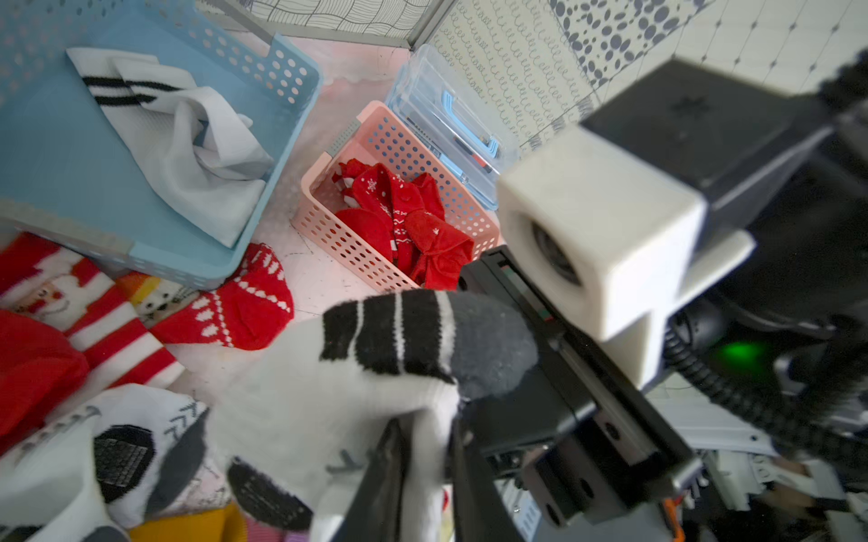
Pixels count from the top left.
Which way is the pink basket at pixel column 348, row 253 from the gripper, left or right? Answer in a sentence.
It's left for the pink basket at pixel column 348, row 253.
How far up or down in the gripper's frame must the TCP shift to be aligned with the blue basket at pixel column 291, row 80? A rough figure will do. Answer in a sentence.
Go 109 mm up.
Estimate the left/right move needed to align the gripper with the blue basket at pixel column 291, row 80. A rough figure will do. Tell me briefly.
From here, 178 mm left.
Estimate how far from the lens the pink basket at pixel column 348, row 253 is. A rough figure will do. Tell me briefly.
About 386 mm from the camera.
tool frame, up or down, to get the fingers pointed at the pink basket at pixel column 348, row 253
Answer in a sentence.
It's down in the gripper's frame.
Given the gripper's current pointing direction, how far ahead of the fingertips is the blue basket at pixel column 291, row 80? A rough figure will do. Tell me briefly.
395 mm more.
